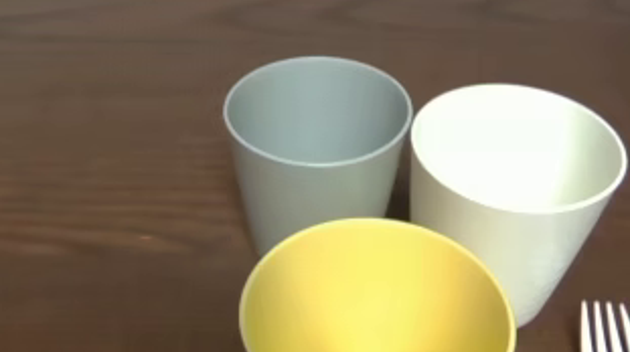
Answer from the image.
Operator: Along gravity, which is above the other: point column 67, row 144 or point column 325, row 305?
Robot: Point column 325, row 305
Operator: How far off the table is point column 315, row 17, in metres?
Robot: Around 0.000 meters
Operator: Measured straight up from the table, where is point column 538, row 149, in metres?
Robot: Around 0.062 meters
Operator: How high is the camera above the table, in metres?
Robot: Around 0.235 meters
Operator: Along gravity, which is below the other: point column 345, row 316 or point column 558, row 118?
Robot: Point column 345, row 316
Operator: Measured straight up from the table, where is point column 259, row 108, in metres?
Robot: Around 0.065 meters
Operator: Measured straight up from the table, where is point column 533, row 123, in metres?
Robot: Around 0.072 meters
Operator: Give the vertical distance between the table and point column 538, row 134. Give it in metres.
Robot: Around 0.068 meters
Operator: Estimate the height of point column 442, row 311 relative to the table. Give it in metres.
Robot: Around 0.058 meters
